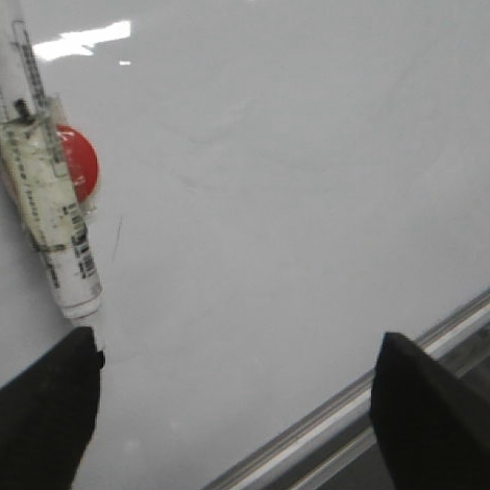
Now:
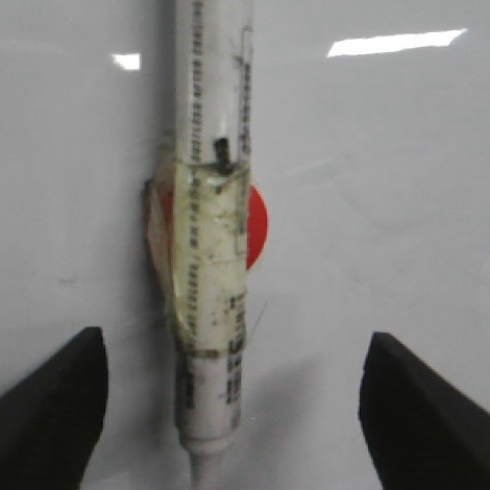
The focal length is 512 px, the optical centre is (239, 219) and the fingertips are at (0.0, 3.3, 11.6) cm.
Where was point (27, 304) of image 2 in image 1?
out of view
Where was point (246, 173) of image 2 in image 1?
[48, 120]
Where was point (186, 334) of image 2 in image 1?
[39, 239]
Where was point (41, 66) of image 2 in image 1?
out of view
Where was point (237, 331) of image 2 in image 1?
[76, 229]
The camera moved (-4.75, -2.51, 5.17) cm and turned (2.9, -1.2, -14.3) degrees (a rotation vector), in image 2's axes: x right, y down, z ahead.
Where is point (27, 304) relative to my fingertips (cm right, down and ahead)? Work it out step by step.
Match in image 1: out of view, so can't triangulate
Depth ≈ 11.5 cm
Right of the camera = (x − centre x) × depth / focal length = (27 − 239) × 11.5 / 512 = -4.8 cm
Down from the camera = (y − centre y) × depth / focal length = (304 − 219) × 11.5 / 512 = 1.9 cm
From the fingertips = (right, down, depth) − fingertips = (-4.8, 1.9, 11.5) − (0.0, 3.3, 11.6) = (-4.8, -1.4, -0.1) cm
Between the fingers? maybe
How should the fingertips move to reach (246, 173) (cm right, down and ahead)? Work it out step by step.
Match in image 1: (48, 120)
Lens distortion: small
Without the rotation = (48, 120) rotated by (-2.9, 1.2, 14.3) degrees = (89, 105)
Disparity in x = 89 − 246 = -157 px
Pixels from centre = 89 − 239 = -150 px
Depth = (focal length × move right − pixels from centre × move ahead) / disparity = (512 × (-4.75) − (-150) × 5.17) / (-157) = (-2432 − (-775.5)) / (-157) = -1656.5 / (-157) = 10.6 cm
Right of the camera = (x − centre x) × depth / focal length = (246 − 239) × 10.6 / 512 = 0.1 cm
Down from the camera = (y − centre y) × depth / focal length = (173 − 219) × 10.6 / 512 = -1.0 cm
From the fingertips = (right, down, depth) − fingertips = (0.1, -1.0, 10.6) − (0.0, 3.3, 11.6) = (0.1, -4.3, -1.0) cm
Between the fingers? no
